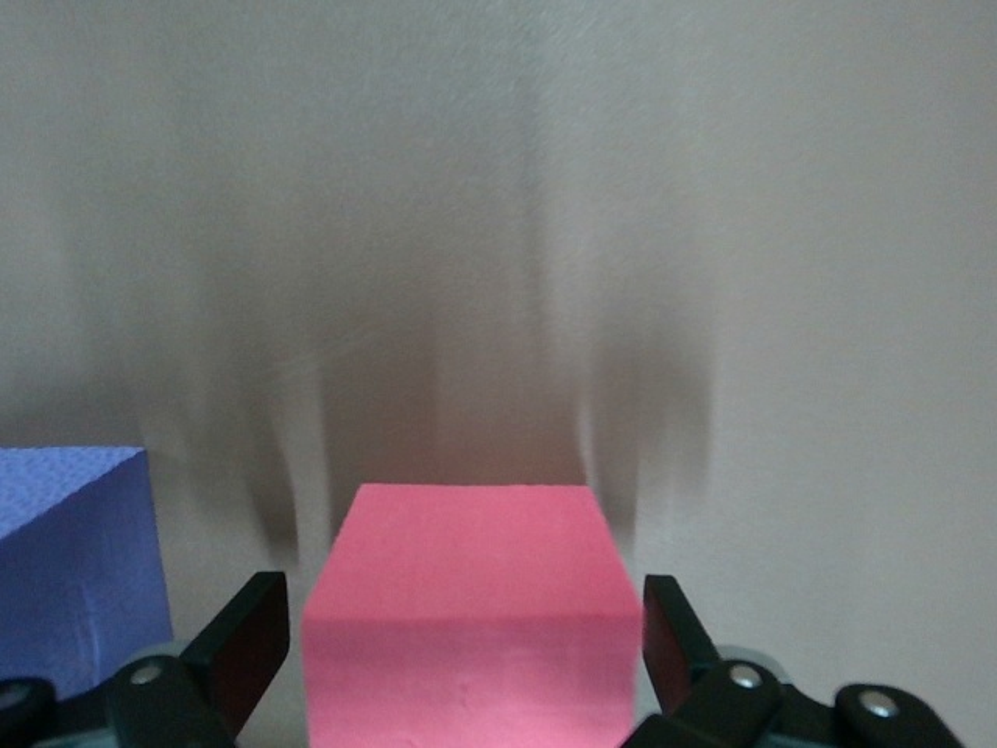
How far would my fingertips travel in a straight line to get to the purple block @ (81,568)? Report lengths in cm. 9 cm.
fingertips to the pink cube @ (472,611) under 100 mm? Yes.
